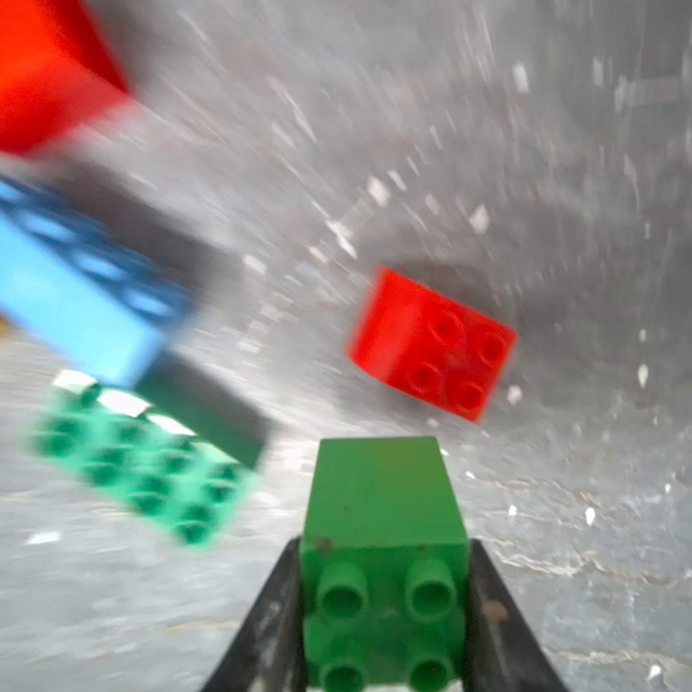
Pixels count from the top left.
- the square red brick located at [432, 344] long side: 4.9 centimeters.
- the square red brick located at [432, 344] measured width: 3.2 centimeters.
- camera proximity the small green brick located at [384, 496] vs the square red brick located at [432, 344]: The small green brick.
